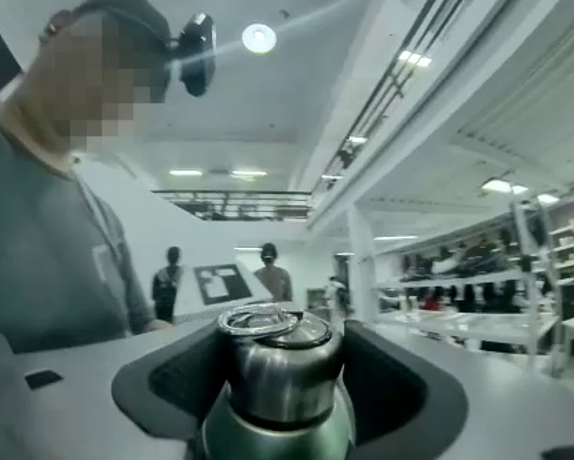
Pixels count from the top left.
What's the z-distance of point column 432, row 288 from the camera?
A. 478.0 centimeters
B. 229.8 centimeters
B
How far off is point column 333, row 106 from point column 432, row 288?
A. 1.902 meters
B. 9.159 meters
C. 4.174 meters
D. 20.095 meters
C
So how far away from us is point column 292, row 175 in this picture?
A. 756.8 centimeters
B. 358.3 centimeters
A
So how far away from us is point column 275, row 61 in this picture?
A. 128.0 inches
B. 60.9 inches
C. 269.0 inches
A
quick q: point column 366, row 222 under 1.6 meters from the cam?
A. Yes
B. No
B
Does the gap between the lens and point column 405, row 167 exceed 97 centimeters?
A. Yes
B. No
A
